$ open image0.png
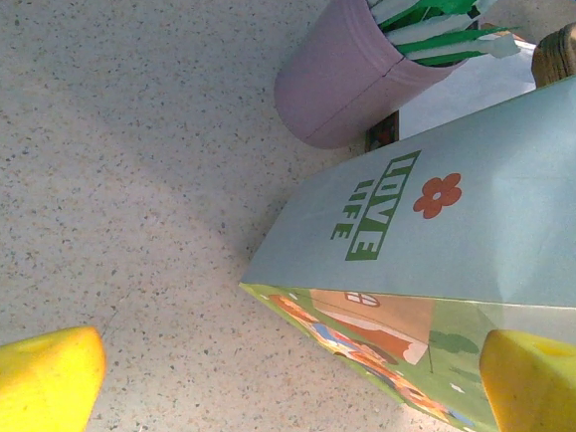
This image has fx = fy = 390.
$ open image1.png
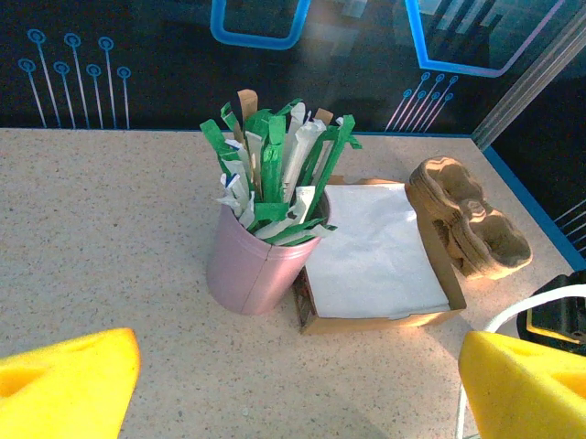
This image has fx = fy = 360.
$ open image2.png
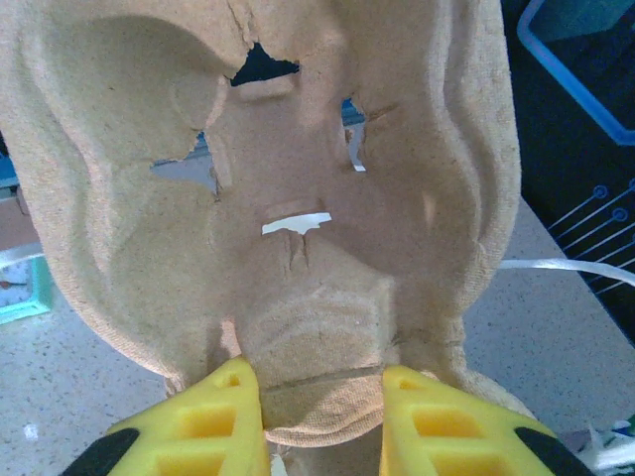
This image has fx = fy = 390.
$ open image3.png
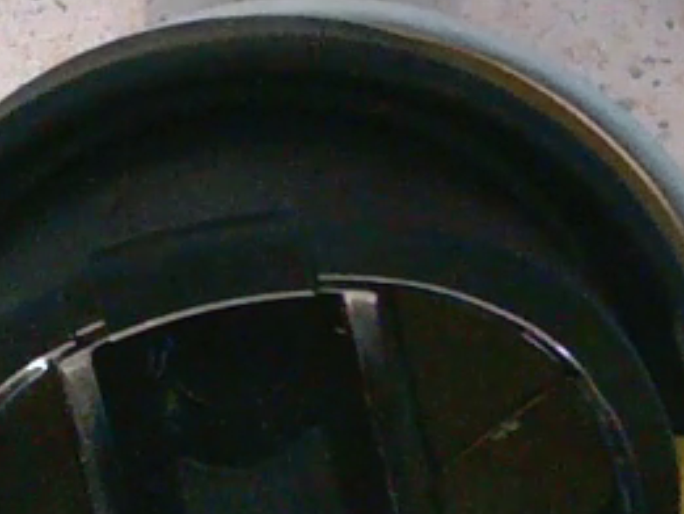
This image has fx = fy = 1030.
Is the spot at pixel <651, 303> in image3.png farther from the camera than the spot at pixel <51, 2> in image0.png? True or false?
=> False
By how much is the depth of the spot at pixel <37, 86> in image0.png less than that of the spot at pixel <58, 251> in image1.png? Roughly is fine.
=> 100 millimeters
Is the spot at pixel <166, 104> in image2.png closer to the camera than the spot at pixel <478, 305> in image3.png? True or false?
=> False
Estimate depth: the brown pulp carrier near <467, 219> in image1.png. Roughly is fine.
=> 534 millimeters
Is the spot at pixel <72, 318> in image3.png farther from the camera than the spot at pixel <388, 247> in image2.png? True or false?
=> False
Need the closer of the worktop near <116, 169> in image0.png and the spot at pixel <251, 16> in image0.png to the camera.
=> The worktop near <116, 169> in image0.png
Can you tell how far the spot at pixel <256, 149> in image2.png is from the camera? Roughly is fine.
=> 121 millimeters
